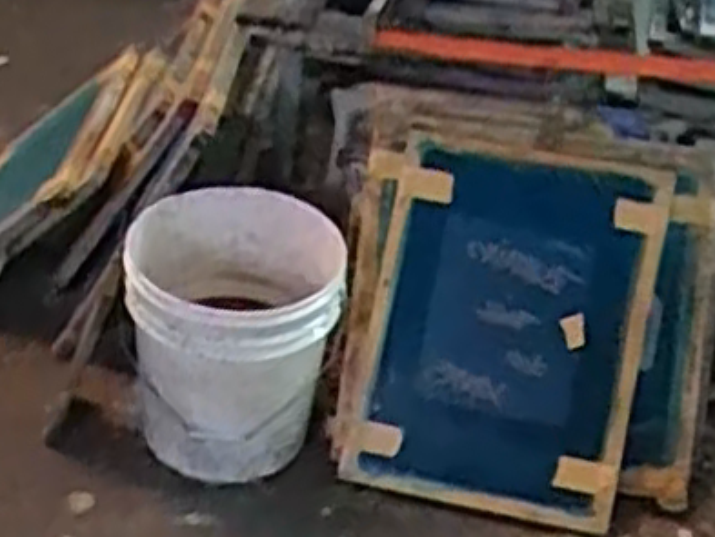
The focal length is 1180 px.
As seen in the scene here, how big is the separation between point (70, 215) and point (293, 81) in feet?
1.711

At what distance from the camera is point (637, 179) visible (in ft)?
6.145

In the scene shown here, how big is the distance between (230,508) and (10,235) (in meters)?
0.625

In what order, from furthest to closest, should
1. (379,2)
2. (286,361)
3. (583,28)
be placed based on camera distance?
(379,2) → (583,28) → (286,361)

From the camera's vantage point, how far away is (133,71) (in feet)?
7.449

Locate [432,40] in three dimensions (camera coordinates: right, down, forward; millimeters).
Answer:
(136, -417, 2169)

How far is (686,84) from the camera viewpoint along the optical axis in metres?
2.211

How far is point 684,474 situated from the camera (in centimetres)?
192.7

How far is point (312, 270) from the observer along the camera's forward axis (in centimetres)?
209.4

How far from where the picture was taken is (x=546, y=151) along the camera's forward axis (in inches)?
76.44

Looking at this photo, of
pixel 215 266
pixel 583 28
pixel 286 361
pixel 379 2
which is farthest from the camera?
pixel 379 2

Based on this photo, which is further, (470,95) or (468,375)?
(470,95)

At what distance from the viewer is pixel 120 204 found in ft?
6.821

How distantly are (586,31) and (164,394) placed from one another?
1.090m

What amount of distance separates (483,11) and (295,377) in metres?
0.804

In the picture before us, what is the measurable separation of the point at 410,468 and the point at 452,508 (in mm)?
90

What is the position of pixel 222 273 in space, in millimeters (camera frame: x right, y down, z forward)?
(-234, 10, 2040)

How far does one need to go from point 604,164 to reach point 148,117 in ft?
2.703

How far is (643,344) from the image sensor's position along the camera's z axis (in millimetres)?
1915

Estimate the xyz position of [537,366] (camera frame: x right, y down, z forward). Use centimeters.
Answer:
(28.4, 15.5, 189.3)

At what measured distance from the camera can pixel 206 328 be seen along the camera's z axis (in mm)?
1690

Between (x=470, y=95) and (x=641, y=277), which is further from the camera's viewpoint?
(x=470, y=95)
